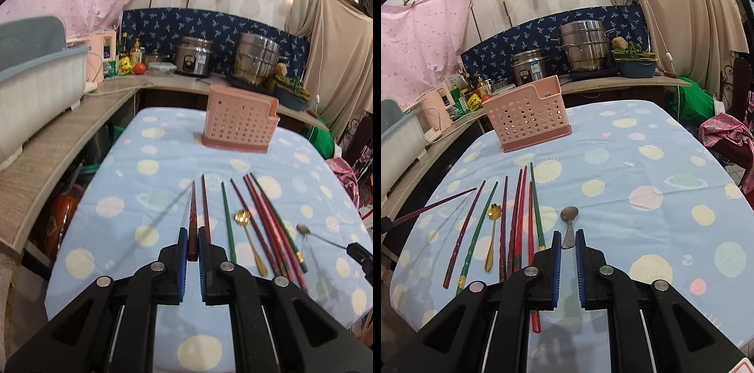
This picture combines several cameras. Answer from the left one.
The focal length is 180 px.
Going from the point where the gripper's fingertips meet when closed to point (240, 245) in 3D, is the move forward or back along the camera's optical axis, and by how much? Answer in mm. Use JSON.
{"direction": "forward", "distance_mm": 120}

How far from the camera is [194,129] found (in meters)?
0.496

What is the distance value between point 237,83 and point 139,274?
1.071 m

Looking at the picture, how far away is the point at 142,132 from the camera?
0.454 m

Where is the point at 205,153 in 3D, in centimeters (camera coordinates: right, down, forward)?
(4.4, -7.7, 40.9)

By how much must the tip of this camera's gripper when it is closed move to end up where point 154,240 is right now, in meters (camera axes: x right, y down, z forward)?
(-0.050, 0.043, 0.113)

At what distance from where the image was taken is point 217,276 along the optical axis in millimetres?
71

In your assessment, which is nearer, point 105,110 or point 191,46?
point 105,110

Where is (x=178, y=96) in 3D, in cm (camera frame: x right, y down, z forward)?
(-4.7, -46.9, 84.1)

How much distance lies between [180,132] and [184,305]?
0.412m

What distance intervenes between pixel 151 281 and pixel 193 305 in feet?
0.537

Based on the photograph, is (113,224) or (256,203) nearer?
(113,224)

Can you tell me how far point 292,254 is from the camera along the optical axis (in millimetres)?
240

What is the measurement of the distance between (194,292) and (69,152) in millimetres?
299

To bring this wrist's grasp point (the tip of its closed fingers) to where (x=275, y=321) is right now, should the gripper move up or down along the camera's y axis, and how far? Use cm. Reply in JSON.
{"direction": "down", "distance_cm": 1.7}

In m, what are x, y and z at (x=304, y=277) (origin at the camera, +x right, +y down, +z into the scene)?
(0.190, 0.148, 0.210)

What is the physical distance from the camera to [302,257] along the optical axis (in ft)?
0.763

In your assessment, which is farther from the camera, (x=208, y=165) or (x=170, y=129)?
(x=170, y=129)

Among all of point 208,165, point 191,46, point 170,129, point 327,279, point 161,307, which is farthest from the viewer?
point 191,46

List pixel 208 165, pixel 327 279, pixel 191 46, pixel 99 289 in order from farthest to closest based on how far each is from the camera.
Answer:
pixel 191 46, pixel 208 165, pixel 327 279, pixel 99 289

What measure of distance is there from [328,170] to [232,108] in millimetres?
408

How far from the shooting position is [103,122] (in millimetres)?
371

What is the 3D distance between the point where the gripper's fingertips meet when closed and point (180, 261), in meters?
0.050

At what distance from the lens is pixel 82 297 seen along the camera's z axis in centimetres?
4.9

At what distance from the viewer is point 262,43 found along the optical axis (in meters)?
0.662

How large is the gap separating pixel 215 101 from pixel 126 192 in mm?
266

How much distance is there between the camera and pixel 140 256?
0.732 feet
